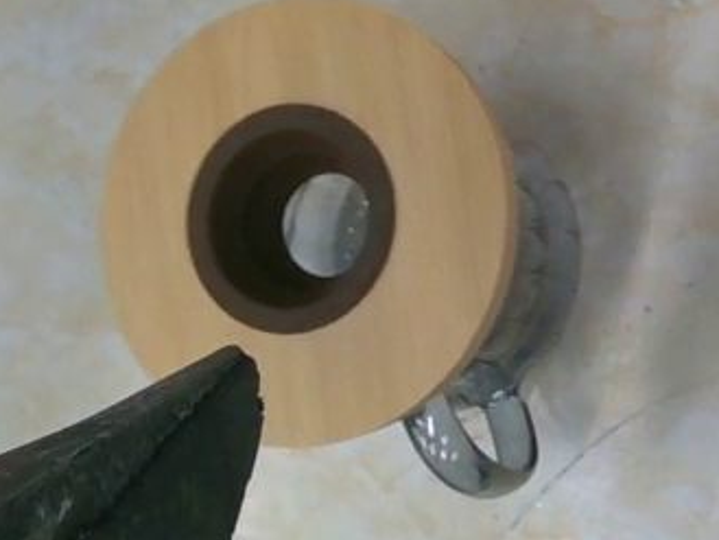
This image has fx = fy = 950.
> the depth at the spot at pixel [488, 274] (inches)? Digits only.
9.3
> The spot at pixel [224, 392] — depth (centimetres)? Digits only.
13.9
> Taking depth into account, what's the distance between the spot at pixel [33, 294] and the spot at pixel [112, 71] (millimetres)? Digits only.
100
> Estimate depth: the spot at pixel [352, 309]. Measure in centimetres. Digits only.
25.2
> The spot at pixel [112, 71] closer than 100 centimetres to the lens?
yes
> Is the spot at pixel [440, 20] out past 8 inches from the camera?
yes
